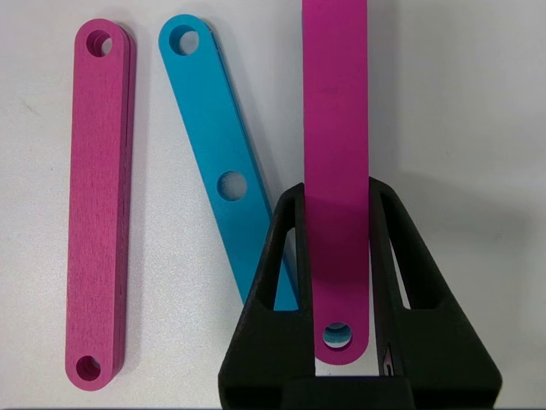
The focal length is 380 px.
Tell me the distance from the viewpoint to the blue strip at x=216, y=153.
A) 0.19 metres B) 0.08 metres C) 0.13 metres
C
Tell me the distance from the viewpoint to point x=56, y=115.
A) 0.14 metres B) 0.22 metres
A
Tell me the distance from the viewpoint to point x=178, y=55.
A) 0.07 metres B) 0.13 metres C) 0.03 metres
B
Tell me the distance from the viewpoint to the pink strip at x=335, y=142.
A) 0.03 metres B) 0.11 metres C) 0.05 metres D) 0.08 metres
B
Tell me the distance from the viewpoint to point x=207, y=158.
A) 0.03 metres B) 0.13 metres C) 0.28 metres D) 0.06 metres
B
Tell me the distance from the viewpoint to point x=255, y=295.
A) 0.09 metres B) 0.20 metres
A
